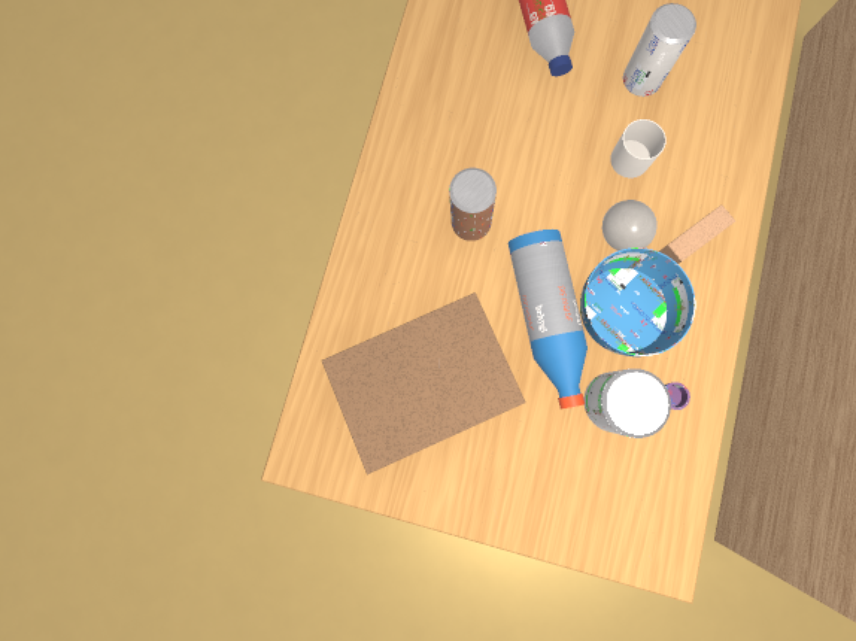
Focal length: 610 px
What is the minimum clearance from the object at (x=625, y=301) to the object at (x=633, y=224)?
0.6 cm

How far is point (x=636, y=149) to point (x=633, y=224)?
13.6 cm

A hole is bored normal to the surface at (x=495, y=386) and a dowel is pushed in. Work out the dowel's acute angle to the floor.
90 degrees

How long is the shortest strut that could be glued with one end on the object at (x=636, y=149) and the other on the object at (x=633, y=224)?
4.4 cm

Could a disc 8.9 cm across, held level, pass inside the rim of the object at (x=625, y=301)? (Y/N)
Y

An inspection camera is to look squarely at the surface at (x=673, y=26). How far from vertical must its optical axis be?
0 degrees

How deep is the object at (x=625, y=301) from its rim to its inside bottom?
7.0 cm

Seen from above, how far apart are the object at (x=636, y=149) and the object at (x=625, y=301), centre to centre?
20.5 cm

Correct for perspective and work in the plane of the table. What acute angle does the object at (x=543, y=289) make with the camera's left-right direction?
79 degrees

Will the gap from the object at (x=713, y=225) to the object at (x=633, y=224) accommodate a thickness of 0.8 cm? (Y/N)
Y

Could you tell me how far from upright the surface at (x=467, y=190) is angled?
90 degrees

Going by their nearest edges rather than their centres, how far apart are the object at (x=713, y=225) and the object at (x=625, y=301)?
1.5 cm

